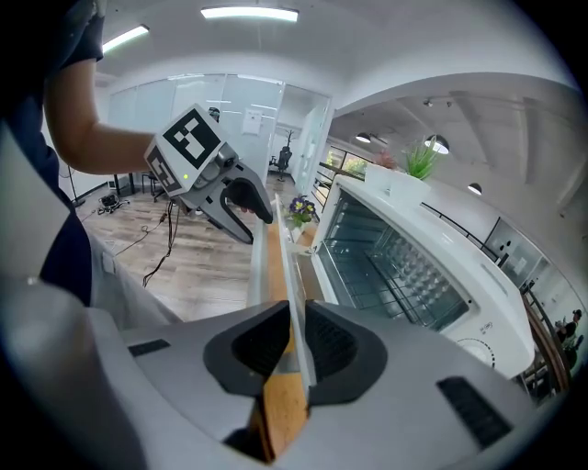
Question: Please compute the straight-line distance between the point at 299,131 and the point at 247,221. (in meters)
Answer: 3.739 m

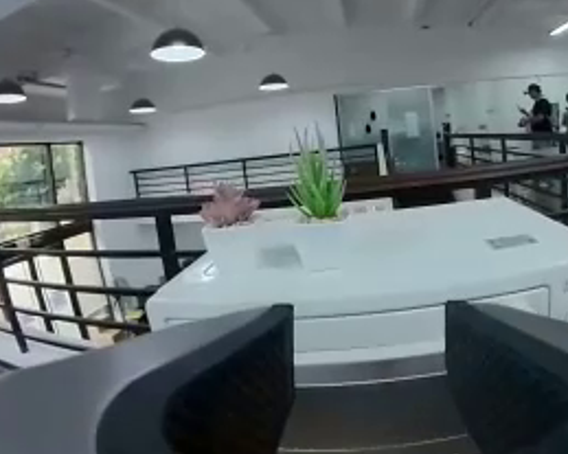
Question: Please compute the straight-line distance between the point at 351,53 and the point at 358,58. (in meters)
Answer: 0.145 m

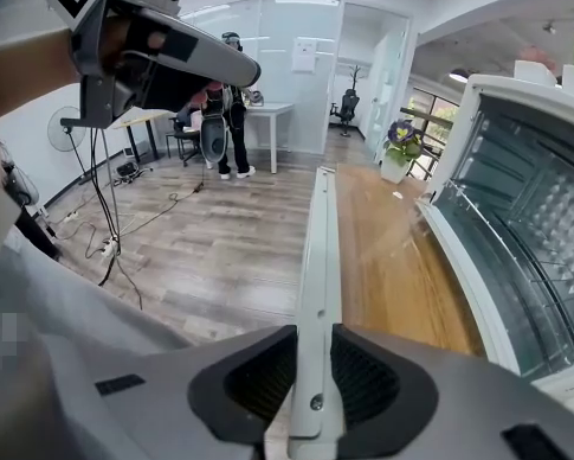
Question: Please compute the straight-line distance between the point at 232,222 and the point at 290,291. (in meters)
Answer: 0.788 m

